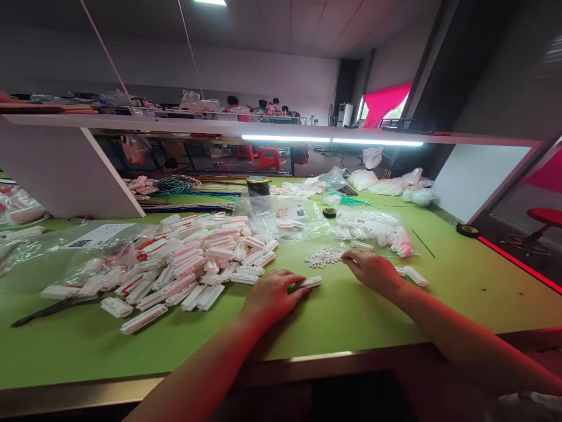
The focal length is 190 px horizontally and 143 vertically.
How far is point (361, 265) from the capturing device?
0.34 metres

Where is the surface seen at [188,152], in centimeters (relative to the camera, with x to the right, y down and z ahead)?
(-138.6, -119.3, 323.3)

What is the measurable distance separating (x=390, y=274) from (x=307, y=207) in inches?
14.27

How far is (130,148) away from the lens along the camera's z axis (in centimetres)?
223.6

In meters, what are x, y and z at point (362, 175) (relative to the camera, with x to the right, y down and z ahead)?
(0.401, -0.234, 0.882)

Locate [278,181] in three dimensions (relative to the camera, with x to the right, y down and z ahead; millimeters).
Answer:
(-9, -204, 996)

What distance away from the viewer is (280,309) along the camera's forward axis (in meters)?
0.31

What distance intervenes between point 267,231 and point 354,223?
0.791 ft

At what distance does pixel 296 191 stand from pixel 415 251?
20.02 inches

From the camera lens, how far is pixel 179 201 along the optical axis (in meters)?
0.78

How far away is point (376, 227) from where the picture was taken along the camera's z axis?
1.642 feet

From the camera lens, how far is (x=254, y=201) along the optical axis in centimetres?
58.4

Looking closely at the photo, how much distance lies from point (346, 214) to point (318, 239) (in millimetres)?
162

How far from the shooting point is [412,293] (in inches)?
11.05

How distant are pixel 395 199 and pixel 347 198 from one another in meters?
0.23

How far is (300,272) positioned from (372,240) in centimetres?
24.8

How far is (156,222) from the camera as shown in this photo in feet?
2.15

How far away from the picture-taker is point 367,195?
80.3 cm
